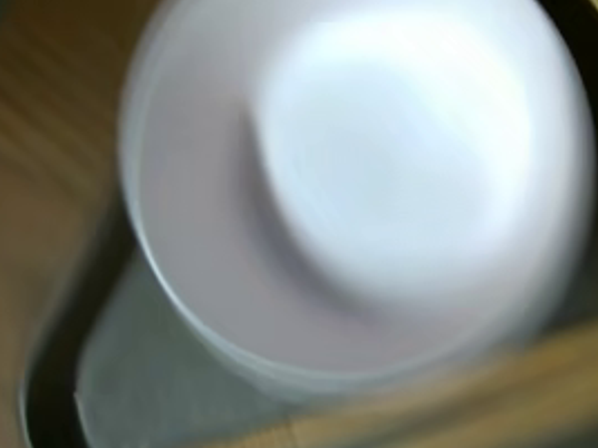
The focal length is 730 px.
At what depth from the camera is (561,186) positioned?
0.179m

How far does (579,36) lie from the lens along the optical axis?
207 millimetres

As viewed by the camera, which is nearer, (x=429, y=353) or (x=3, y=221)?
(x=429, y=353)

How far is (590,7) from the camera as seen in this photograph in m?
0.205

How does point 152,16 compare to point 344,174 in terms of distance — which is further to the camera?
point 152,16

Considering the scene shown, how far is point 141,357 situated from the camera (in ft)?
0.839

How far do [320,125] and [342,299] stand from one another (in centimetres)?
5.3

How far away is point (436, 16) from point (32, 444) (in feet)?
0.637

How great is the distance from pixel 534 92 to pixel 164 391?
0.514 ft

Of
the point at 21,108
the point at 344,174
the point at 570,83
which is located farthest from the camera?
the point at 21,108

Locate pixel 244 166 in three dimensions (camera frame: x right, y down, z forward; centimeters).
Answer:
(-1.6, -1.8, 22.8)

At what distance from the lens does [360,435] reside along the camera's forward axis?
229 millimetres

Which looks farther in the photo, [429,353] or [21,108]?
[21,108]

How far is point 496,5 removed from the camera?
0.181m

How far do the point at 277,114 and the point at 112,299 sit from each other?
90 mm

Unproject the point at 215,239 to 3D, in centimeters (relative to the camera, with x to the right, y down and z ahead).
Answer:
(-2.4, 0.5, 22.2)

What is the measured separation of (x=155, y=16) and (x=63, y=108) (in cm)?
4.7

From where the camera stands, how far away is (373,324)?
213 millimetres

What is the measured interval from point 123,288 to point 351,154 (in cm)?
9.5

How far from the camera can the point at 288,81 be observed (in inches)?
8.77

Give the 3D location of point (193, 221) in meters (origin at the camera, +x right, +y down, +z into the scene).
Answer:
(-0.031, 0.000, 0.221)

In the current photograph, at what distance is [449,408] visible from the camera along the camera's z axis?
21.9 cm

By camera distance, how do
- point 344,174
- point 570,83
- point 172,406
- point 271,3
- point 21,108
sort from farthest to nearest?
1. point 21,108
2. point 172,406
3. point 344,174
4. point 271,3
5. point 570,83
